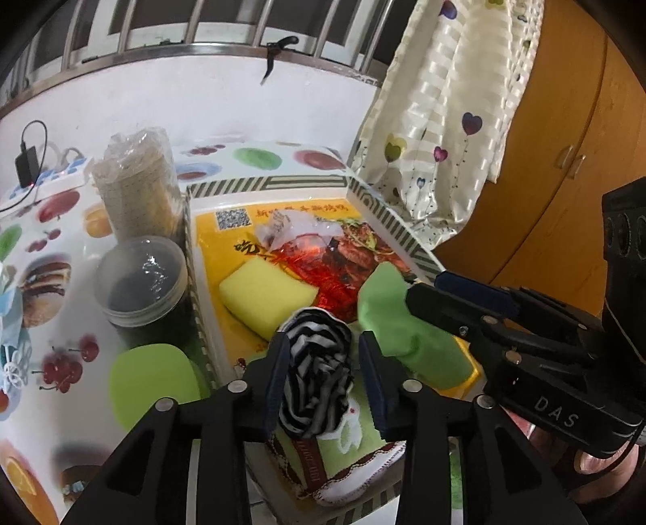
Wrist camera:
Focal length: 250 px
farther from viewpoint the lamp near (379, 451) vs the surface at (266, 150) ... no lamp in view
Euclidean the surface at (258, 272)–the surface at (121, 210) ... 4.5 inches
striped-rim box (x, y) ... (388, 218)
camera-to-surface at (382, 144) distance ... 22.5 inches
